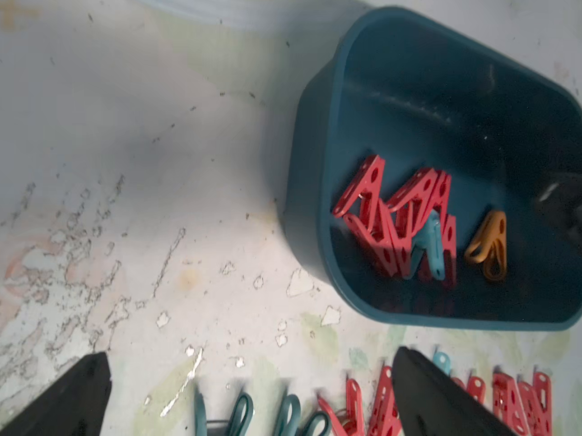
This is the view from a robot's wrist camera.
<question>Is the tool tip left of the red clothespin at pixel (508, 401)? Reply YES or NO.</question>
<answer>YES</answer>
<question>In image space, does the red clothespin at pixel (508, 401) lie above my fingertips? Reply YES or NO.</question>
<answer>NO</answer>
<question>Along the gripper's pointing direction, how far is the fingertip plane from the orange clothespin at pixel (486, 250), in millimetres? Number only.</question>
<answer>141</answer>
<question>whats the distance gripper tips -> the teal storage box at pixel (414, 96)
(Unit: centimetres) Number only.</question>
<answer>23.5</answer>
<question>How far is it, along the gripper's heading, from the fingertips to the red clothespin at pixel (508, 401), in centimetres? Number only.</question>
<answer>9.7</answer>
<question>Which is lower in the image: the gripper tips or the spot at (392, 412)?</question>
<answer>the spot at (392, 412)</answer>
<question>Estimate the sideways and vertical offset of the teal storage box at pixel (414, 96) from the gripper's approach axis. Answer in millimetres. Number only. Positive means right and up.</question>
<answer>[135, 35]</answer>
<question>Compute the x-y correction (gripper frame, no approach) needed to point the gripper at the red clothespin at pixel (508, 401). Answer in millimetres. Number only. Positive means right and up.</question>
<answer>[231, -197]</answer>
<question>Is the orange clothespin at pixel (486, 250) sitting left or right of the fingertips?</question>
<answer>right</answer>
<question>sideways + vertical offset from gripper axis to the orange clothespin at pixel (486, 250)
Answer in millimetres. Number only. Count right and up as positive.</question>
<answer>[199, -75]</answer>
